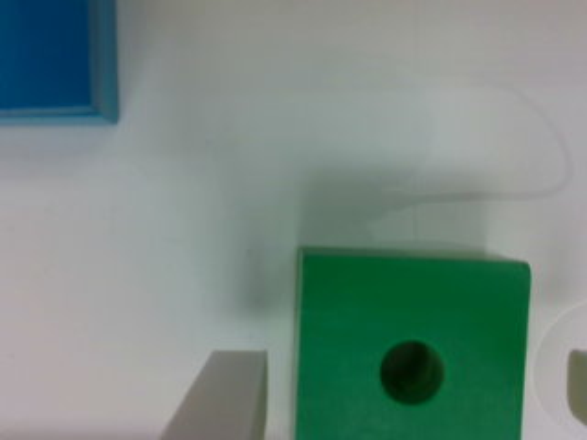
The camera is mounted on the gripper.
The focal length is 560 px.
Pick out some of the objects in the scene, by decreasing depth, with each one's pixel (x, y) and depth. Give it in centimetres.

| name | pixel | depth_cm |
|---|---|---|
| green block with hole | [391, 347] | 14.5 |
| blue block | [57, 57] | 14.1 |

